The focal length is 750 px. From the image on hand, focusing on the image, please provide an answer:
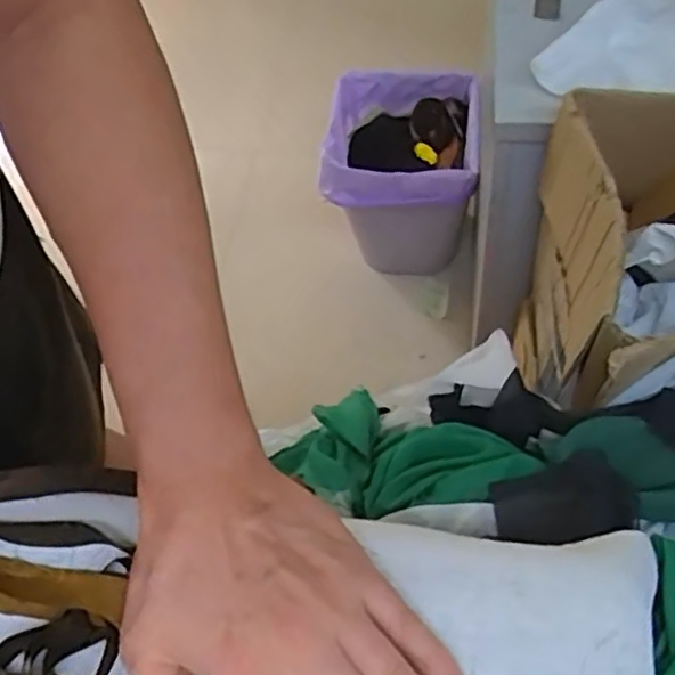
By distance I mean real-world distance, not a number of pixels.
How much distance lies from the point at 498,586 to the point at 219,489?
134mm

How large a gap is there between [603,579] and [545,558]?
0.090ft

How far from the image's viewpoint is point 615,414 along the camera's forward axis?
55.1 cm

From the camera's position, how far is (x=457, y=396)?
0.628 m

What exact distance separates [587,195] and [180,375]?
426 millimetres

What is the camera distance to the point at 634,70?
67.3 cm

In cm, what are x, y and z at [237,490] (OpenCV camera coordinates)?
(-4.5, 6.9, 34.6)

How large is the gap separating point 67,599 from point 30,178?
0.629 ft

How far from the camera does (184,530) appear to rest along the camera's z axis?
1.099 ft

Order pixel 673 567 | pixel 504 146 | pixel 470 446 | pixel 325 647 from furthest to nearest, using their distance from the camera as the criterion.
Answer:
1. pixel 504 146
2. pixel 470 446
3. pixel 673 567
4. pixel 325 647

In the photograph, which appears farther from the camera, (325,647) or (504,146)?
(504,146)

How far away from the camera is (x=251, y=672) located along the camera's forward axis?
0.307 m

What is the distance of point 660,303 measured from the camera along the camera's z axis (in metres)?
0.628

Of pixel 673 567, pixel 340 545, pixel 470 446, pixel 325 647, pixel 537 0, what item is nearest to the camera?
pixel 325 647

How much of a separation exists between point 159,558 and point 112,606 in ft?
0.129

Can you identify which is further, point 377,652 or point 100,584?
point 100,584

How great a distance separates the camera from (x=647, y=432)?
524 mm

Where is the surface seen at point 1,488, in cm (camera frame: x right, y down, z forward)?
(-17.3, 7.7, 39.9)

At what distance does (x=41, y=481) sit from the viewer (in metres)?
0.404

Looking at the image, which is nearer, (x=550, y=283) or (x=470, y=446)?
(x=470, y=446)

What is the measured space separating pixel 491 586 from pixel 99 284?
0.727ft

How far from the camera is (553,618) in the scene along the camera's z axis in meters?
0.339

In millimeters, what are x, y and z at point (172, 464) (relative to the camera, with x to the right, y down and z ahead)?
(-73, 56, 340)
